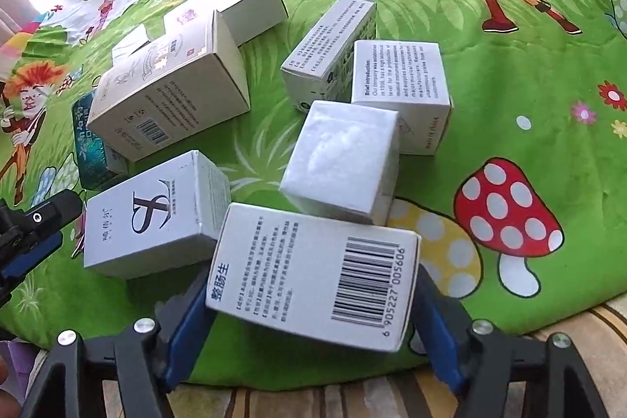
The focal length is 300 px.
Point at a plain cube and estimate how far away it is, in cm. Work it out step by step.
Pixel: (342, 163)
Edges: (332, 218), (351, 104)
Span in pixels = √((351 - 332)² + (218 - 104)²) = 116 px
Physical span ≈ 4.2 cm
Distance from the camera = focal length · physical span / span in pixels = 300 · 4.2 / 116 = 10.9 cm
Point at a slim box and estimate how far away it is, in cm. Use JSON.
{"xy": [330, 49], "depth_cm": 13.7}
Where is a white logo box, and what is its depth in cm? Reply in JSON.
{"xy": [151, 215], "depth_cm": 11.9}
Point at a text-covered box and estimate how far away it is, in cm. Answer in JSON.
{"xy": [399, 81], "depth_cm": 11.2}
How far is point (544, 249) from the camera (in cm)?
10.9
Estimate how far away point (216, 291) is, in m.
0.090
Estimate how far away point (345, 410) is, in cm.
9.0
